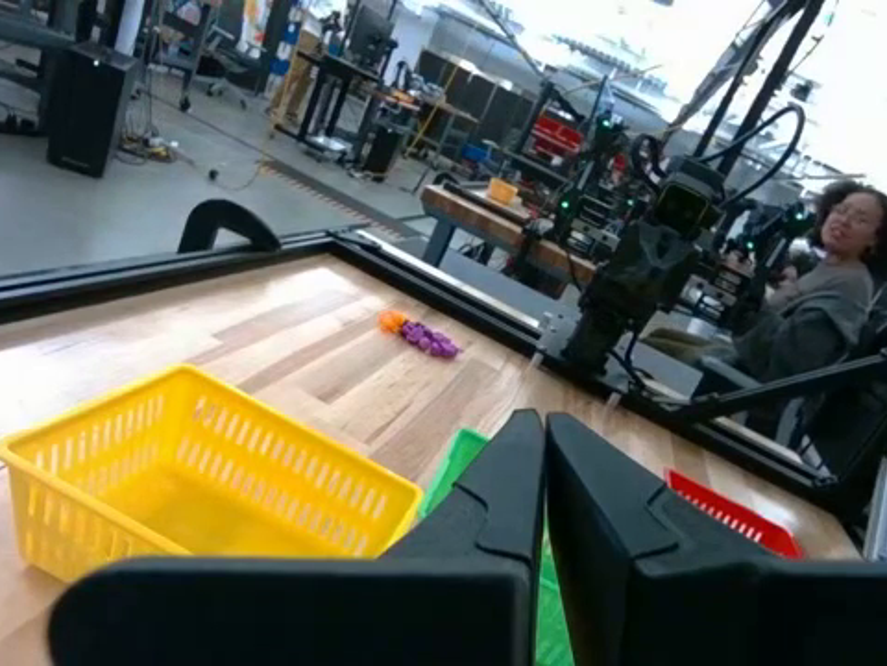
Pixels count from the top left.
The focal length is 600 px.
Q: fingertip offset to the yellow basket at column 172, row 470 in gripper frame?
left by 18.7 cm, down by 12.4 cm and forward by 18.3 cm
